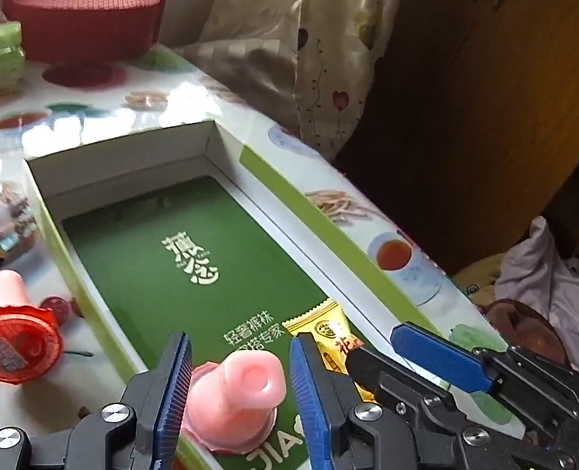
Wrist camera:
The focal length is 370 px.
Query: From this vantage point, how far off is the shallow box at x=122, y=161?
A: 16.0 cm
B: 22.5 cm
Result: B: 22.5 cm
Query: How far are the shallow box at x=122, y=161 and the red-lidded jelly cup at x=9, y=333 from each other?
A: 14.7 cm
B: 7.6 cm
C: 28.2 cm
Result: A: 14.7 cm
Query: Figure out whether the red basket at x=86, y=12 or the red-lidded jelly cup at x=9, y=333 is nearer the camera.
A: the red-lidded jelly cup
B: the red basket
Result: A: the red-lidded jelly cup
Query: What is the depth value of pixel x=483, y=270?
A: 40.3 cm
B: 18.6 cm
C: 87.4 cm
D: 8.6 cm
Result: C: 87.4 cm
Query: Looking at this photo, what's the depth of the pink jelly cup at x=235, y=404?
A: 8.1 cm
B: 5.3 cm
C: 12.5 cm
Result: C: 12.5 cm
Query: Figure out the depth difference between pixel x=430, y=288 and the closer pixel x=419, y=312
A: 19.5 cm
B: 12.1 cm
C: 7.5 cm
D: 4.7 cm
Result: C: 7.5 cm
Query: closest to cam between pixel x=301, y=376 and pixel x=311, y=63?
A: pixel x=311, y=63
B: pixel x=301, y=376
Result: B: pixel x=301, y=376
